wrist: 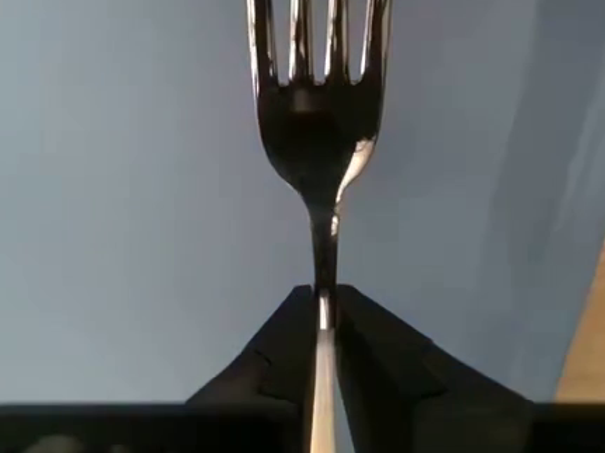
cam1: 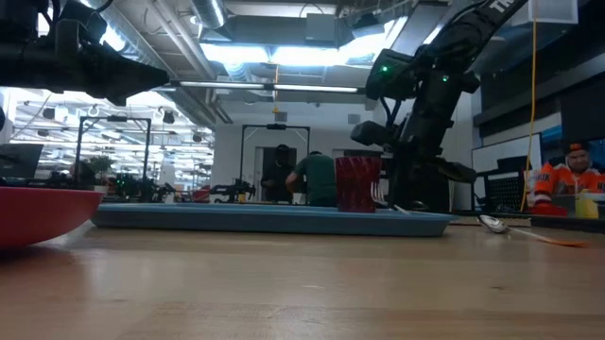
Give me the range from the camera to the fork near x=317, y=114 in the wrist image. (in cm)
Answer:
9.3 centimeters
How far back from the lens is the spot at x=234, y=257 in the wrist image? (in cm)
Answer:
14.4 centimeters
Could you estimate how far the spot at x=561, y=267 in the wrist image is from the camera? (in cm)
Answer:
11.8 centimeters
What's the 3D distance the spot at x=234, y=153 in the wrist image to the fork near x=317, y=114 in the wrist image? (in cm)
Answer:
5.1 centimeters
